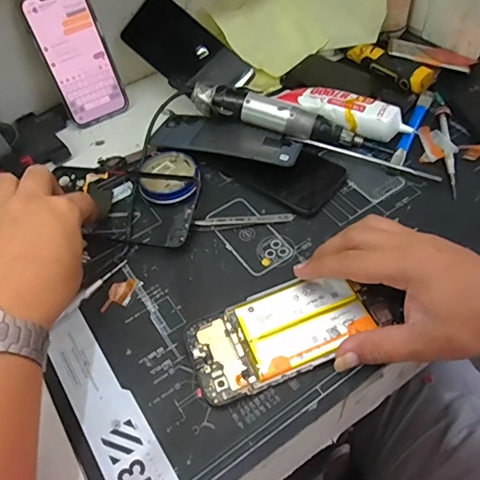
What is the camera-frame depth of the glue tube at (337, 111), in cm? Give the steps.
Edges: (280, 92), (415, 133)
Physical size parallel to the image plane ≈ 15.7 cm
Size in the image = √((415 - 280)² + (133 - 92)²) = 141 px
Focal length ≈ 460 px
Depth = focal length × physical size / size in the image = 460 × 15.7 / 141 = 51.2 cm
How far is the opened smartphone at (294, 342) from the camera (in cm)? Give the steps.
Edges: (198, 383), (403, 294)
Physical size parallel to the image plane ≈ 18.4 cm
Size in the image = √((403 - 198)² + (383 - 294)²) = 223 px
Depth = focal length × physical size / size in the image = 460 × 18.4 / 223 = 38.0 cm
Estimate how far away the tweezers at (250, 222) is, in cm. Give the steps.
Edges: (193, 225), (295, 217)
Physical size parallel to the image plane ≈ 10.0 cm
Size in the image = √((295 - 193)² + (225 - 217)²) = 102 px
Depth = focal length × physical size / size in the image = 460 × 10.0 / 102 = 45.1 cm
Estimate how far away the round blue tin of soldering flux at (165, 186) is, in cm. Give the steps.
Edges: (141, 171), (198, 171)
Physical size parallel to the image plane ≈ 6.0 cm
Size in the image = 198 - 141 = 57 px
Depth = focal length × physical size / size in the image = 460 × 6.0 / 57 = 48.4 cm
